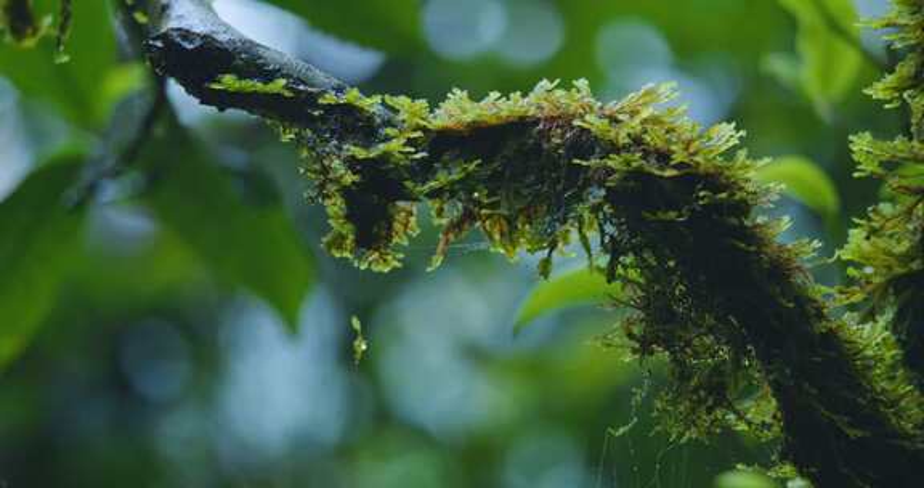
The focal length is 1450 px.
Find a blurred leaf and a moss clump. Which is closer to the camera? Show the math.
Blurred leaf: at (230, 228), depth ≈ 56.7 cm
Moss clump: at (251, 85), depth ≈ 35.7 cm
Depths: 35.7 < 56.7
Closer to the camera: moss clump
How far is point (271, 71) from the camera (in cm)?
36.2
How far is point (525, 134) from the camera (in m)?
0.37
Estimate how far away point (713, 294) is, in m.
0.36
